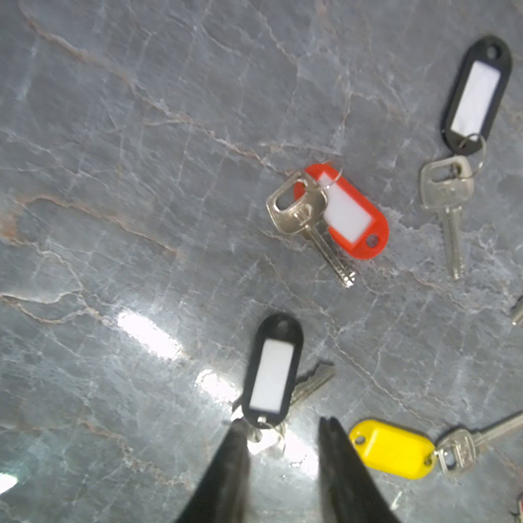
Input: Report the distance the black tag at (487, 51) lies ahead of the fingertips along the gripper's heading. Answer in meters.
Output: That'd be 0.093 meters.
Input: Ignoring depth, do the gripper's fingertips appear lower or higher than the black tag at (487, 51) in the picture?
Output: The gripper's fingertips are lower in the picture.
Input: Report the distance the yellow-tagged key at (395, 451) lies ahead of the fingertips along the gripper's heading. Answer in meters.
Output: That'd be 0.030 meters.
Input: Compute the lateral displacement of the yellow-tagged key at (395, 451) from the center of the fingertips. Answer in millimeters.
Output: Close to 57 millimeters right.
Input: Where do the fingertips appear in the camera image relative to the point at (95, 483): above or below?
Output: The fingertips appear above the point at (95, 483) in the camera image.
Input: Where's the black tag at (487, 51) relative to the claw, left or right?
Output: For the black tag at (487, 51), it's right.
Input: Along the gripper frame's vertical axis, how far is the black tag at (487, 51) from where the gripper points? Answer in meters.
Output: Move the gripper 0.108 meters up.
